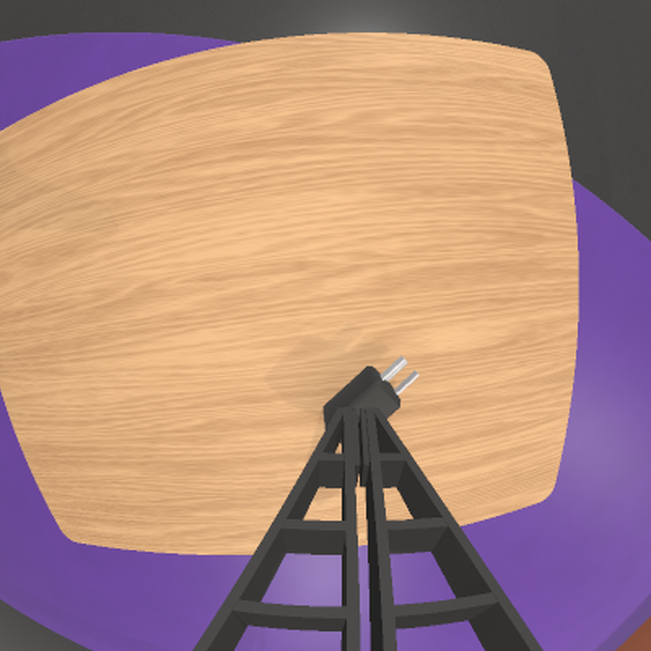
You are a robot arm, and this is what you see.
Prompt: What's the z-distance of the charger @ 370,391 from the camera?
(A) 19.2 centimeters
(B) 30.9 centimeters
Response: A

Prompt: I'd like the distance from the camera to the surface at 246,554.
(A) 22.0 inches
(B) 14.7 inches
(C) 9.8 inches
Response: C

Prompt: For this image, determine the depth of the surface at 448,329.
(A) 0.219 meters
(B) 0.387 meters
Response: A

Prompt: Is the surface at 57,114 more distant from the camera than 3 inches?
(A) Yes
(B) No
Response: A

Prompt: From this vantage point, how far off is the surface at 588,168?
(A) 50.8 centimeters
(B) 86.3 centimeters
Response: B

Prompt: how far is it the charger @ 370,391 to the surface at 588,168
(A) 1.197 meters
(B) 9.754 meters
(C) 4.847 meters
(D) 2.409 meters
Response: A

